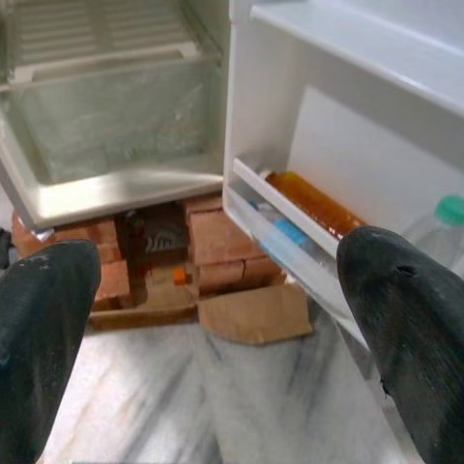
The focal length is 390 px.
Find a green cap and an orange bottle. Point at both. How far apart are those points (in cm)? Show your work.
Green cap: pixel (445, 217), depth ≈ 40.0 cm
Orange bottle: pixel (316, 205), depth ≈ 57.7 cm
Gap in the image plane ≈ 8.2 cm
Depth gap = 57.7 - 40.0 = 17.7 cm
Straight-line distance = √(gap in the image plane² + depth gap²) = √(8.2² + 17.7²) = 19.5 cm
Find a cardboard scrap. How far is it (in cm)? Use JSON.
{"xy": [252, 314], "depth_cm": 83.2}
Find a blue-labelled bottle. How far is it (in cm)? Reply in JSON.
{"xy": [282, 233], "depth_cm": 55.8}
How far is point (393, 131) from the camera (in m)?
0.434
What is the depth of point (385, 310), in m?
0.080
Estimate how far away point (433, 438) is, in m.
0.068
